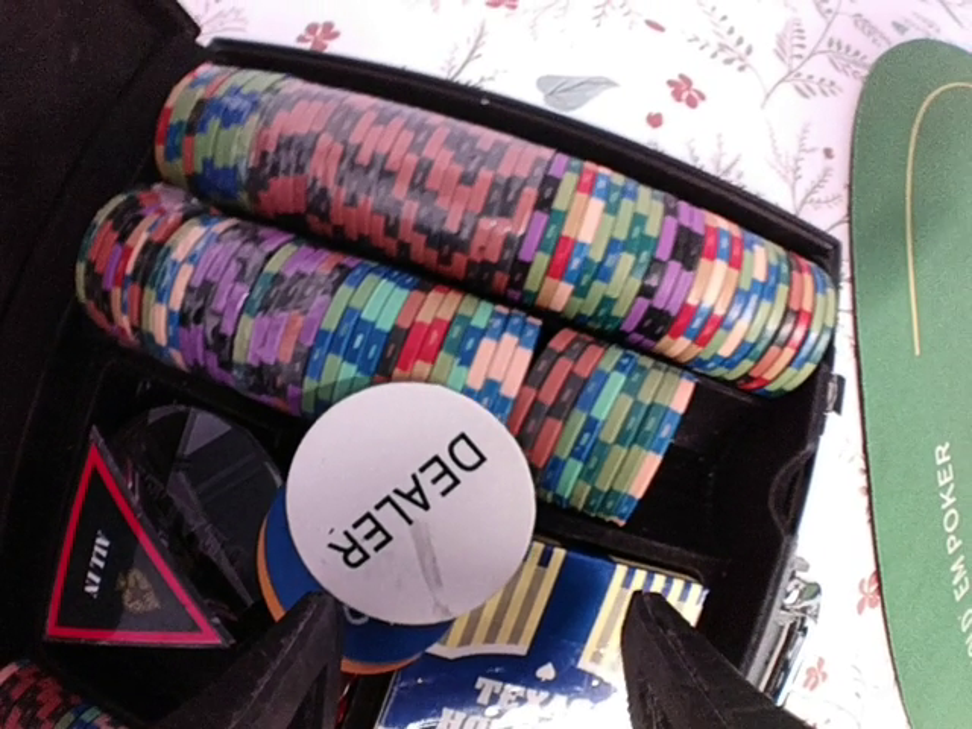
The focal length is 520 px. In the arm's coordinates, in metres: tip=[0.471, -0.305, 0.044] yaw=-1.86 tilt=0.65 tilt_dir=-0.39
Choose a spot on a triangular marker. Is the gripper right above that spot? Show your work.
Triangular marker: pixel (119, 593)
Spot straight below the gripper: (479, 605)
Gap right in the picture ≈ -0.092 m
Gap up in the picture ≈ -0.006 m (measured in the arm's xy plane; from this camera angle, the point appears above the landing spot)
Picture right, in the arm's axes = (cos(yaw), sin(yaw)) = (cos(-1.86), sin(-1.86)) = (-0.285, -0.958)
Picture up, in the arm's axes = (-sin(yaw), cos(yaw)) = (0.958, -0.285)
Move = gap right * picture right + gap up * picture up = -0.092 * (-0.285, -0.958) + (-0.006) * (0.958, -0.285) = (0.020, 0.090) m
Target = tip + move = (0.471, -0.305) + (0.020, 0.090) = (0.491, -0.215) m
Length of the move = sqrt(0.020^2 + 0.090^2) = 0.092 m
Lined up (within 0.02 m)? 0.092 >= 0.02, so no
